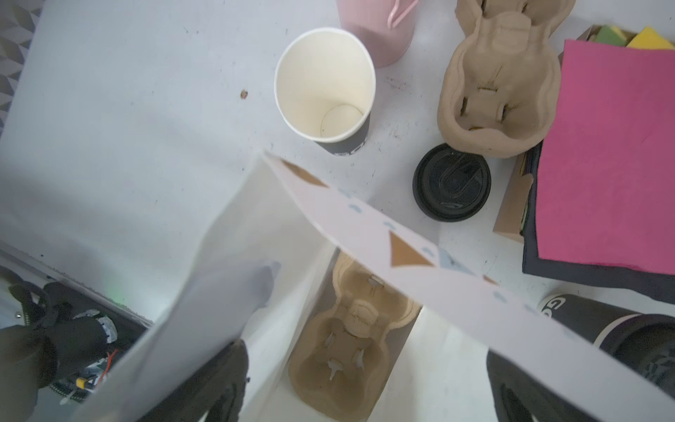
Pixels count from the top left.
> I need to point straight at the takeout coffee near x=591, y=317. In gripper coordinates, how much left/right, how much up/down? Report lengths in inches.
You'd move 8.7 in right and 3.5 in down.
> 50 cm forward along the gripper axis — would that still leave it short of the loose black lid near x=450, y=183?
No.
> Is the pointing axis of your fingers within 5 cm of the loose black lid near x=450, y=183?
No.
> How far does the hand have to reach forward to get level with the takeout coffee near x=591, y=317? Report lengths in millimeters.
Approximately 97 mm.
